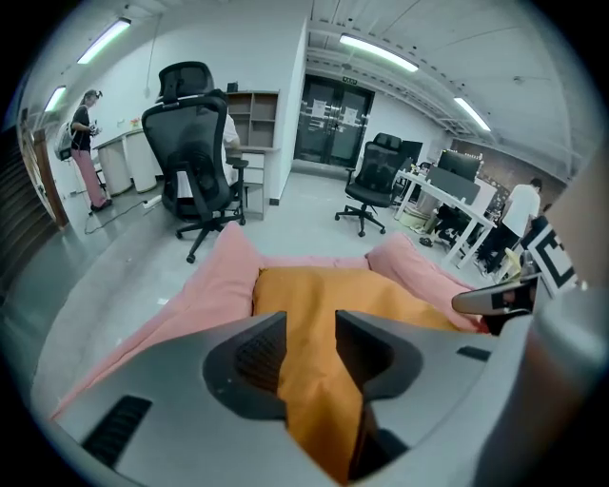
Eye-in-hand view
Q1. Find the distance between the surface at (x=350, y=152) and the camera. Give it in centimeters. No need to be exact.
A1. 347 centimetres

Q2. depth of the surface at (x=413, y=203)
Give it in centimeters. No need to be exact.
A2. 224 centimetres

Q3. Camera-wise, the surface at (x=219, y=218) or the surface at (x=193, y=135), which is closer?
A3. the surface at (x=193, y=135)

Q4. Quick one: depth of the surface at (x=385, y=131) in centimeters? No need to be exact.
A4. 302 centimetres

